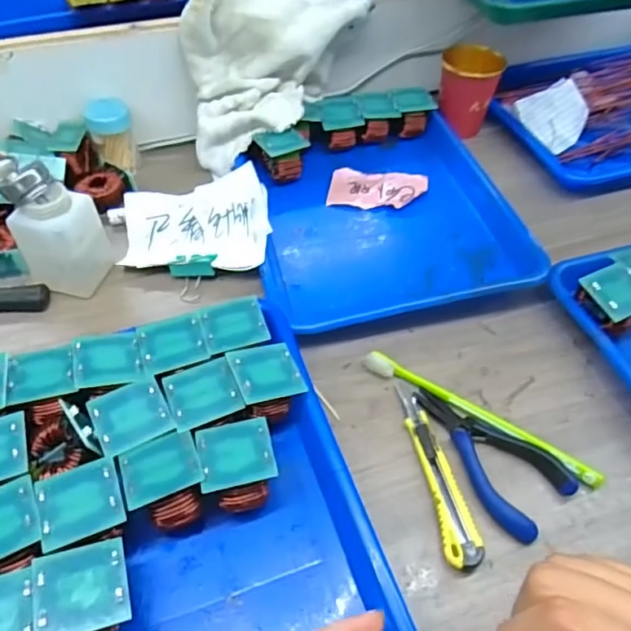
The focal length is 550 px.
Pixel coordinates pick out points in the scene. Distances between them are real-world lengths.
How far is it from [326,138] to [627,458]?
1.486 feet

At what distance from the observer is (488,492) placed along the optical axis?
377 mm

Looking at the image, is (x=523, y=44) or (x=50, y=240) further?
(x=523, y=44)

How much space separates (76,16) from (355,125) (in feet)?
1.728

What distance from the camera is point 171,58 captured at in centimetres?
58.3

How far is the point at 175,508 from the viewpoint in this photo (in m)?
0.342

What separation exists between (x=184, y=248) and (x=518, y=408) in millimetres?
337

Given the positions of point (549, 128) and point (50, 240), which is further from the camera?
point (549, 128)

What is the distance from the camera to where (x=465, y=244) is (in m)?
0.539

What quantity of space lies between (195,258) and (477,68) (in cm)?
41.7

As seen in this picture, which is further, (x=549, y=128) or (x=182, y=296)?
(x=549, y=128)

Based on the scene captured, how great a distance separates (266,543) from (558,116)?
56.0 cm

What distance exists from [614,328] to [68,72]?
0.577 metres

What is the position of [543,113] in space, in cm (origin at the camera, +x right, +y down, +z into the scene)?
(26.4, -23.4, 63.6)

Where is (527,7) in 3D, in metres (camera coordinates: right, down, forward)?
(0.223, -0.323, 0.575)

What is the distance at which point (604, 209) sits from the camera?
2.025 feet

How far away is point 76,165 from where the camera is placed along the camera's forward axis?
23.14 inches

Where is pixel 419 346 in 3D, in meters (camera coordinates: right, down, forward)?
(0.088, 0.027, 0.466)

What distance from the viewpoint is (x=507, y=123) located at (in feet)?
2.202

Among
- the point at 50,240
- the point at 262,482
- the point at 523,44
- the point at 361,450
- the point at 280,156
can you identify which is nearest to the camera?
the point at 262,482

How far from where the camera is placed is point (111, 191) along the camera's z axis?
565 mm

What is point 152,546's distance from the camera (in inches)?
14.12

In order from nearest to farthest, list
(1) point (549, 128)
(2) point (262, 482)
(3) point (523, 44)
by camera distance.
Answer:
1. (2) point (262, 482)
2. (1) point (549, 128)
3. (3) point (523, 44)
